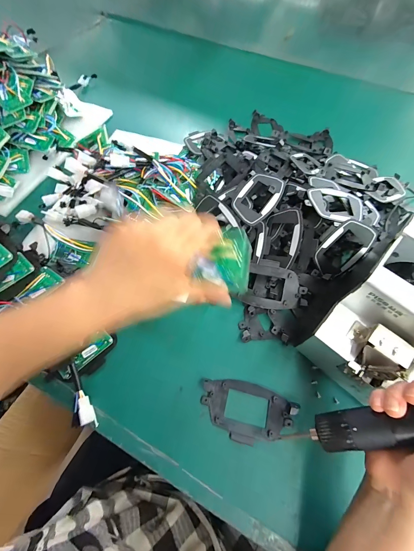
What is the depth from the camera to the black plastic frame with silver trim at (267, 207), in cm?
42.2
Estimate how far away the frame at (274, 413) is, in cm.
32.9
